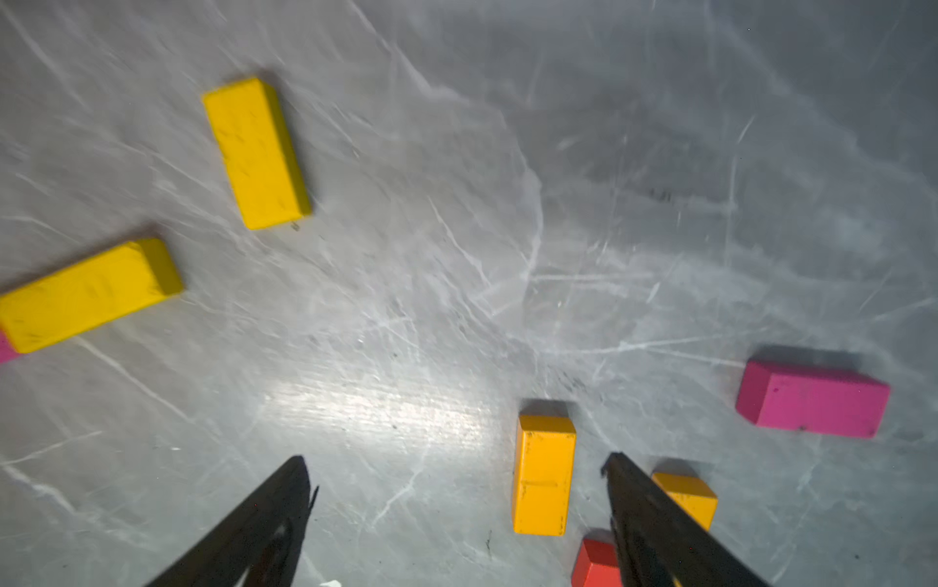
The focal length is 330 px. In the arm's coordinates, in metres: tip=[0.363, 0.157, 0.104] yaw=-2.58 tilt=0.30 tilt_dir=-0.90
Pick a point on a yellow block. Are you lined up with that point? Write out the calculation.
Yellow block: pixel (128, 278)
Going straight down, the gripper lands at: (467, 356)
Gap right in the image ≈ -0.173 m
Gap up in the image ≈ 0.042 m
Image right, in the arm's axes = (cos(yaw), sin(yaw)) = (cos(-2.58), sin(-2.58)) = (-0.846, -0.533)
Image up, in the arm's axes = (-sin(yaw), cos(yaw)) = (0.533, -0.846)
Move = gap right × image right + gap up × image up = -0.173 × (-0.846, -0.533) + 0.042 × (0.533, -0.846) = (0.169, 0.057) m
Goal = tip + move = (0.363, 0.157) + (0.169, 0.057) = (0.532, 0.214) m
Length of the move = √(0.169² + 0.057²) = 0.178 m
Lined up (within 0.02 m)? 0.178 ≥ 0.02, so no
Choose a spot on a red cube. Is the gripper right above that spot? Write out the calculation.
Red cube: pixel (597, 563)
Going straight down, the gripper lands at: (467, 356)
Gap right in the image ≈ 0.077 m
Gap up in the image ≈ -0.113 m
Image right, in the arm's axes = (cos(yaw), sin(yaw)) = (cos(-2.58), sin(-2.58)) = (-0.846, -0.533)
Image up, in the arm's axes = (-sin(yaw), cos(yaw)) = (0.533, -0.846)
Move = gap right × image right + gap up × image up = 0.077 × (-0.846, -0.533) + (-0.113) × (0.533, -0.846) = (-0.125, 0.055) m
Goal = tip + move = (0.363, 0.157) + (-0.125, 0.055) = (0.238, 0.212) m
Length of the move = √((-0.125)² + 0.055²) = 0.137 m
Lined up (within 0.02 m)? 0.137 ≥ 0.02, so no
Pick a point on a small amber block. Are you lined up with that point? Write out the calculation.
Small amber block: pixel (242, 106)
Going straight down, the gripper lands at: (467, 356)
Gap right in the image ≈ -0.105 m
Gap up in the image ≈ 0.117 m
Image right, in the arm's axes = (cos(yaw), sin(yaw)) = (cos(-2.58), sin(-2.58)) = (-0.846, -0.533)
Image up, in the arm's axes = (-sin(yaw), cos(yaw)) = (0.533, -0.846)
Move = gap right × image right + gap up × image up = -0.105 × (-0.846, -0.533) + 0.117 × (0.533, -0.846) = (0.151, -0.043) m
Goal = tip + move = (0.363, 0.157) + (0.151, -0.043) = (0.514, 0.114) m
Length of the move = √(0.151² + (-0.043)²) = 0.157 m
Lined up (within 0.02 m)? 0.157 ≥ 0.02, so no
